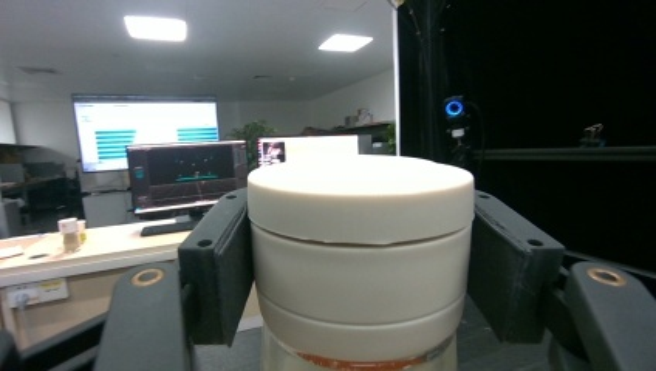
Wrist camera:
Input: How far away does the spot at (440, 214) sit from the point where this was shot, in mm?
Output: I'd say 68 millimetres.
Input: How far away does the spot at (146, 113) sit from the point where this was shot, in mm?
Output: I'd say 3509 millimetres.
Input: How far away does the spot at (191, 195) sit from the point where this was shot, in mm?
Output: I'd say 1612 millimetres.
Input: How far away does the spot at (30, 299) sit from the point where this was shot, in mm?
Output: I'd say 1093 millimetres.
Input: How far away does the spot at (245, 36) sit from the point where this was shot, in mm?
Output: I'd say 3325 millimetres.
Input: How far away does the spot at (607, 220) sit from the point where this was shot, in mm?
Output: I'd say 845 millimetres.
